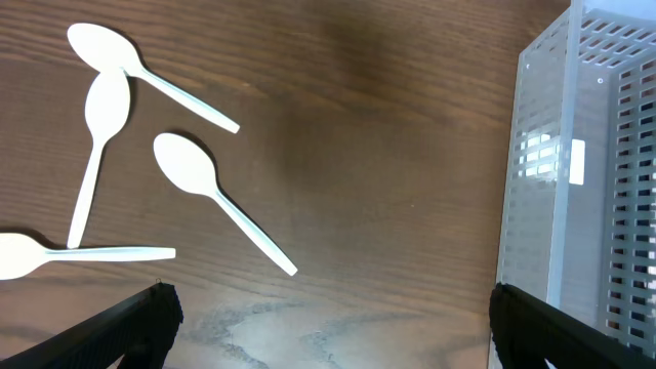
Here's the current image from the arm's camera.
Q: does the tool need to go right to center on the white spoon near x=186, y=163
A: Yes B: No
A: B
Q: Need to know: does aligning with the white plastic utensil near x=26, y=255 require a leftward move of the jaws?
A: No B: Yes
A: B
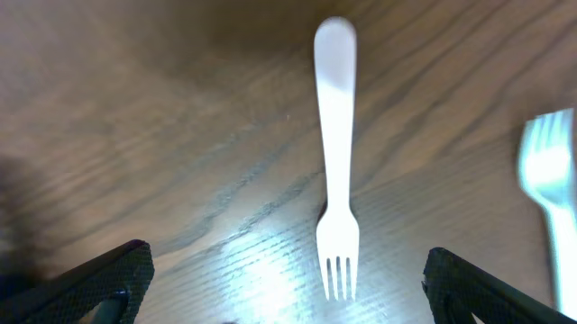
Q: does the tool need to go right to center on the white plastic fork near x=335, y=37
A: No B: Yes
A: B
